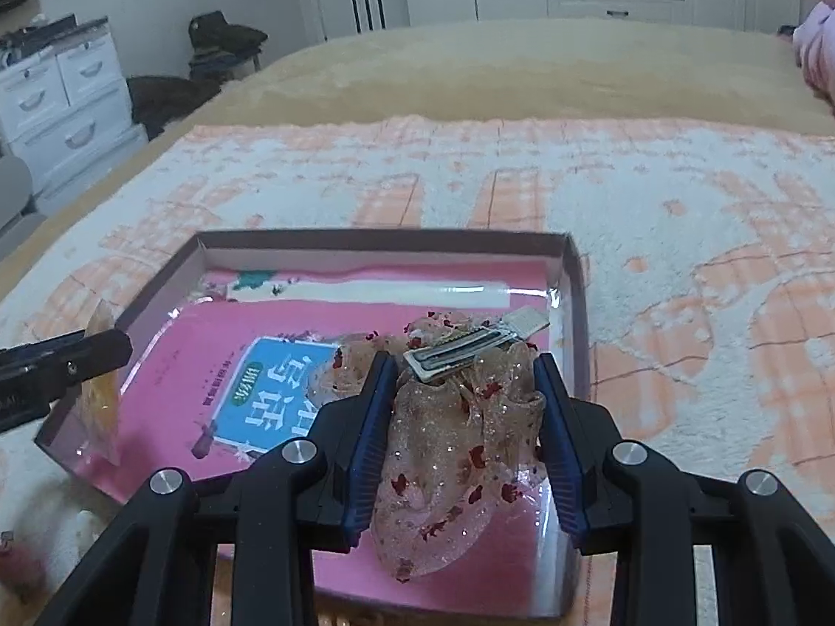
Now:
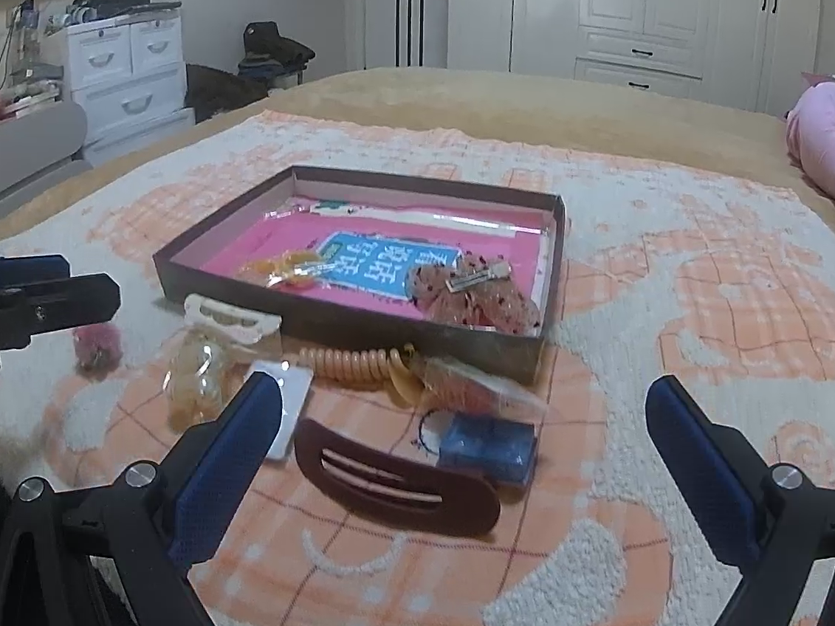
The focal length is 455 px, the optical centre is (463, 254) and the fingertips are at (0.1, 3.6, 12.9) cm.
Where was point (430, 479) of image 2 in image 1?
out of view
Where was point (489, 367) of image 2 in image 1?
out of view
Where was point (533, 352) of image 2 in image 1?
[547, 624]
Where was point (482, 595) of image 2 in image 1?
out of view
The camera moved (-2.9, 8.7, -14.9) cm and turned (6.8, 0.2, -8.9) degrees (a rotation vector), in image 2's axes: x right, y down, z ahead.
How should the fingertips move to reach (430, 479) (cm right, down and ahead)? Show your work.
Match in image 1: out of view, so can't triangulate
Depth by eye ≈ 17.3 cm
Right of the camera ≈ -1.4 cm
Down from the camera ≈ 9.4 cm
From the fingertips = (right, down, depth) - fingertips = (-1.4, 9.4, 17.3) - (0.1, 3.6, 12.9) = (-1.5, 5.8, 4.4) cm
Between the fingers? no
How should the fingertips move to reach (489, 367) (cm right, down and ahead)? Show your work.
Match in image 1: out of view, so can't triangulate
Depth by eye ≈ 26.0 cm
Right of the camera = (x - centre x) * depth / focal length = (489 - 463) * 26.0 / 455 = 1.5 cm
Down from the camera = (y - centre y) * depth / focal length = (367 - 254) * 26.0 / 455 = 6.5 cm
From the fingertips = (right, down, depth) - fingertips = (1.5, 6.5, 26.0) - (0.1, 3.6, 12.9) = (1.4, 2.9, 13.1) cm
Between the fingers? no
